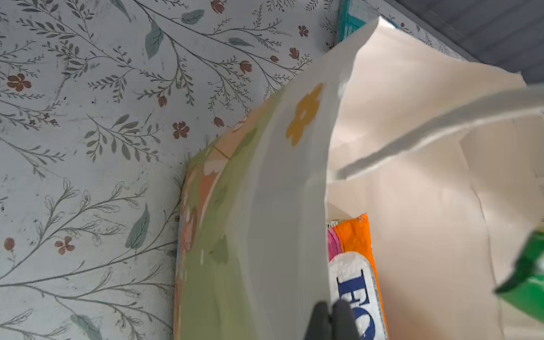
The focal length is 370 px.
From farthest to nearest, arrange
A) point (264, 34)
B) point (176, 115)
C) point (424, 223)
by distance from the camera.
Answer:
point (264, 34) → point (176, 115) → point (424, 223)

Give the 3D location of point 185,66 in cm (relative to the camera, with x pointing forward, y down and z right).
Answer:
(39.1, -10.3, -8.7)

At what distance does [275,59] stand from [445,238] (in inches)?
11.22

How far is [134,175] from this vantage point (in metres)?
0.350

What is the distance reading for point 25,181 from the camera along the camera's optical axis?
0.315 metres

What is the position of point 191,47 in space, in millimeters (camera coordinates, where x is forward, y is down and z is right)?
(399, -125, -84)

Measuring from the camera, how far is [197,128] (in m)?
0.382

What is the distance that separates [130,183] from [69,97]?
85 mm

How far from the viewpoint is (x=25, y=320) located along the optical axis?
0.301 m

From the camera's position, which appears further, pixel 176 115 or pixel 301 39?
pixel 301 39

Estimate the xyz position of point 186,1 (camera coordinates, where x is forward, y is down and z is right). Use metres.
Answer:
(0.406, -0.176, -0.093)

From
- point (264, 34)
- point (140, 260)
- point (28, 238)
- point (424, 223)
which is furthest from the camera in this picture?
point (264, 34)

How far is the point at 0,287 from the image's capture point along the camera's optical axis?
29.9cm

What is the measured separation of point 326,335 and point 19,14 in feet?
1.215

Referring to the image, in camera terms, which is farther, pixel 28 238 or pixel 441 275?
pixel 28 238

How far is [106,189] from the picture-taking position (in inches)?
13.31

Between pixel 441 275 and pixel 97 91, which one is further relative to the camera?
pixel 97 91

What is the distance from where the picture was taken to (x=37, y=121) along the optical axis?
326 millimetres

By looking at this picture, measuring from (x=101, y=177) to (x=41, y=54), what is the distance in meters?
0.111

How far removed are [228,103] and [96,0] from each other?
153mm

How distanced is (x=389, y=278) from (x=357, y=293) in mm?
54

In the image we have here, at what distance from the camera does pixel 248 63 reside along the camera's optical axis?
426 millimetres

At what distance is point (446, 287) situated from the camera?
10.22 inches
